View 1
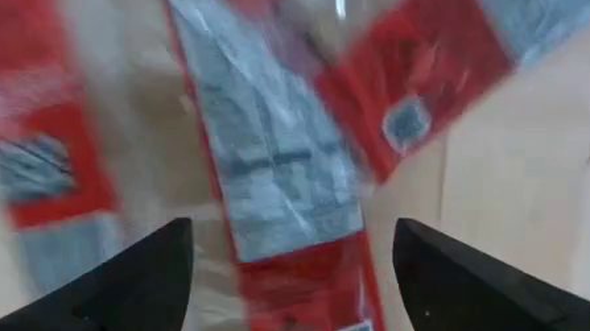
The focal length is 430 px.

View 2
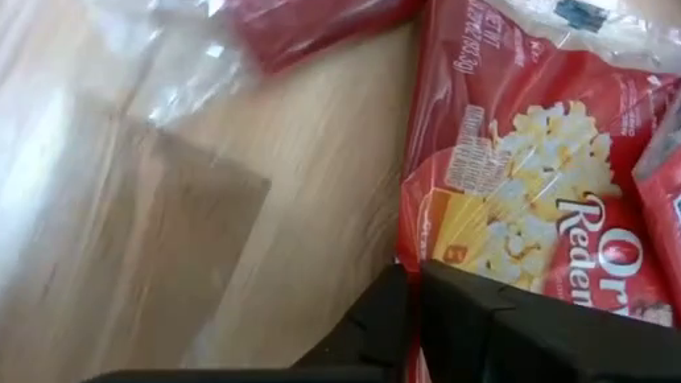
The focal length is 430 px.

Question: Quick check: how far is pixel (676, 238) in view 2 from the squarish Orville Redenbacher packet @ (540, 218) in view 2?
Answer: 0.041 metres

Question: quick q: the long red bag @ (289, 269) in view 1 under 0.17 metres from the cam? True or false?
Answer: true

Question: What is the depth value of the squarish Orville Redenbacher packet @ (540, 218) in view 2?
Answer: 0.112 metres

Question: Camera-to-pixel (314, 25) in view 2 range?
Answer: 0.105 metres

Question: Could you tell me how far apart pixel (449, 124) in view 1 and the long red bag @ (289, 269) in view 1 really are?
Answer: 0.058 metres

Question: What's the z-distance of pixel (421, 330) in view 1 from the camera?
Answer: 0.096 metres

